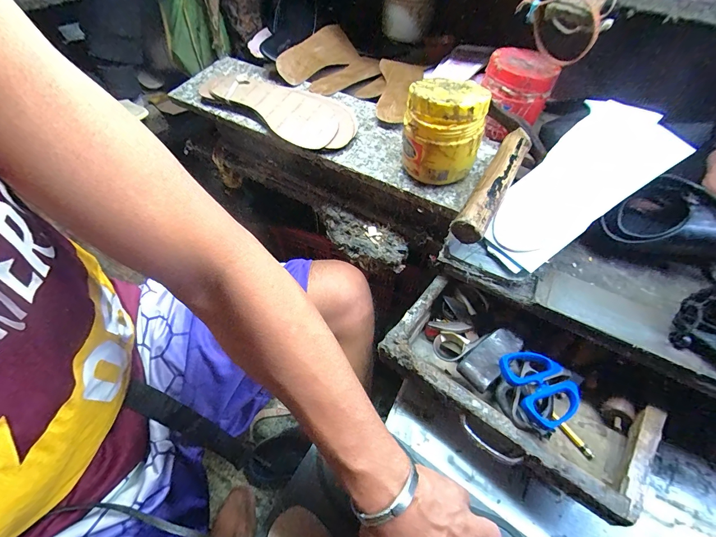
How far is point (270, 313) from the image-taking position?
10.01 inches

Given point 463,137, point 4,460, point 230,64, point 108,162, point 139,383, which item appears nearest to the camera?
point 108,162

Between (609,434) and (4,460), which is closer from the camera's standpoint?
(4,460)

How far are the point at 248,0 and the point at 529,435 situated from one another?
2.744ft

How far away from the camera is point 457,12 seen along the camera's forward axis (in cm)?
55.8

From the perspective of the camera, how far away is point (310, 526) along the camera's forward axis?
0.360 m

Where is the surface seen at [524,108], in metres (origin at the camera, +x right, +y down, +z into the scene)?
(0.239, -0.229, 0.473)

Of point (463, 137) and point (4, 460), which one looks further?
point (463, 137)

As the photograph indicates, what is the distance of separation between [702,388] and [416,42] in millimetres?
763

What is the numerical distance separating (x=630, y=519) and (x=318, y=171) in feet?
1.777

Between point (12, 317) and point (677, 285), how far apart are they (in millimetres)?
631

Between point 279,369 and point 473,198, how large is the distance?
27.2 cm

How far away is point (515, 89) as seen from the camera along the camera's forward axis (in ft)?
1.497

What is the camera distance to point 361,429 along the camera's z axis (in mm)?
281

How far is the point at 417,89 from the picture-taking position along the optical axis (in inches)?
14.96

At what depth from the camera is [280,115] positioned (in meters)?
0.513

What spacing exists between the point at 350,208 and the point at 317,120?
140mm

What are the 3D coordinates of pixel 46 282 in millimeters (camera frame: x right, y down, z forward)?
(-209, 10, 222)

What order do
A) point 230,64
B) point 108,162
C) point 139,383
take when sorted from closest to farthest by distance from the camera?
1. point 108,162
2. point 139,383
3. point 230,64

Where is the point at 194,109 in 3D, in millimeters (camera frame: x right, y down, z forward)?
(-288, -281, 584)

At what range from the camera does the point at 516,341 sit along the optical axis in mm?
411

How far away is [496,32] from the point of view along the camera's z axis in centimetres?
46.6
